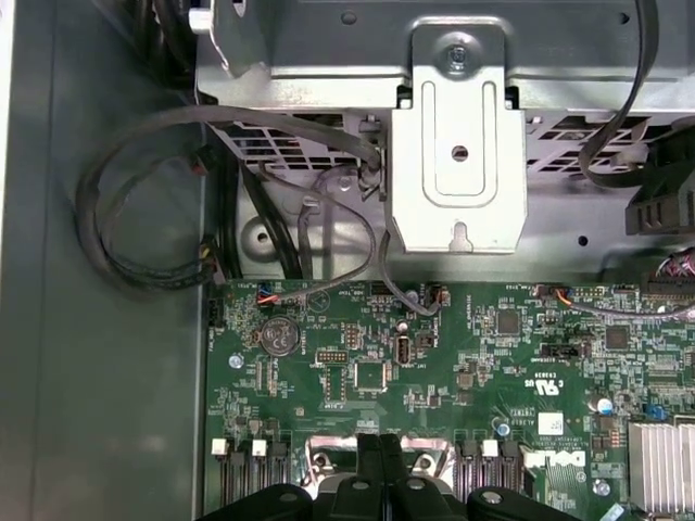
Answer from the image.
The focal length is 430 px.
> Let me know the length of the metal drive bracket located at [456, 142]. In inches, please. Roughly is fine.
3in
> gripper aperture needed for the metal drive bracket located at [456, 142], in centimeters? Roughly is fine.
5cm
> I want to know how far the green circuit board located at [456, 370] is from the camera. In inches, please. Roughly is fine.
9in
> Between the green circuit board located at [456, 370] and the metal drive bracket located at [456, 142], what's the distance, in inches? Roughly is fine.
5in
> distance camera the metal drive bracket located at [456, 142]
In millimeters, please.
153mm
